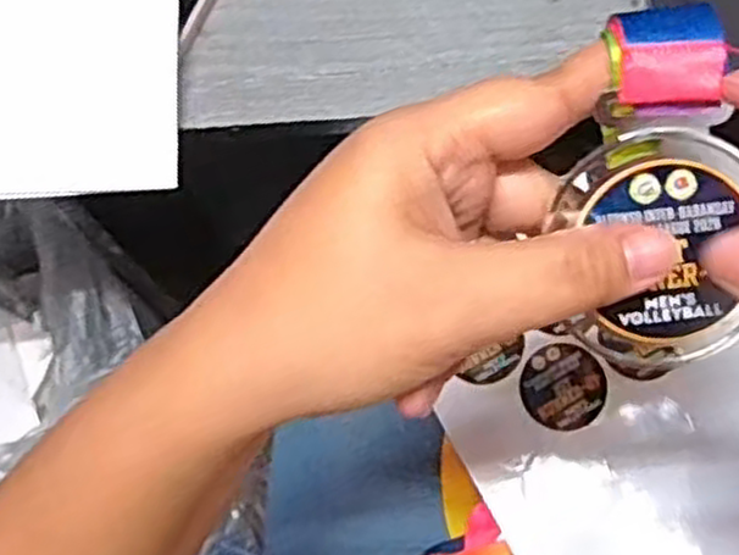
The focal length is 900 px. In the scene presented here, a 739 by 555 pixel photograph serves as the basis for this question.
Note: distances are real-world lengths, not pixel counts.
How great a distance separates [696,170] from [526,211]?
0.046 metres

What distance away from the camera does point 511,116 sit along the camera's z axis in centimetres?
22.1

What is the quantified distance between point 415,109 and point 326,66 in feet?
0.790

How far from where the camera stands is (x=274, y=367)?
219 mm

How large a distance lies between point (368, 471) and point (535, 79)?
0.331 meters

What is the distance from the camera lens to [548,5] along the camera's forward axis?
0.457m

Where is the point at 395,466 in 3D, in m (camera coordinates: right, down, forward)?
(0.016, 0.103, 0.507)

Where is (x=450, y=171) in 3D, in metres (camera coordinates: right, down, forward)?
(0.020, -0.026, 0.224)

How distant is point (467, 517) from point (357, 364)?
315 mm

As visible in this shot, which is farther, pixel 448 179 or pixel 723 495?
pixel 723 495

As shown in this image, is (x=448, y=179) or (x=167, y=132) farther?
(x=167, y=132)

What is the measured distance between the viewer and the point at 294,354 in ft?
0.713

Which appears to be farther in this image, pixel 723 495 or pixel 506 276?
pixel 723 495

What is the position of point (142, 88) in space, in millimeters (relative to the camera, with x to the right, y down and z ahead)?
(-109, -92, 449)

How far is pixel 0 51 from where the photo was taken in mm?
463

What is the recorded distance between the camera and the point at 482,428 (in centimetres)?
49.0

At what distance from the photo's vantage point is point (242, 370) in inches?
8.76

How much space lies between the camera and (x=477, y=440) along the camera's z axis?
19.25 inches

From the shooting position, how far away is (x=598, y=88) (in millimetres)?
218

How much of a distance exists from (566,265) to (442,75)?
10.14 inches

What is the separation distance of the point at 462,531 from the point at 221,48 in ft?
0.934
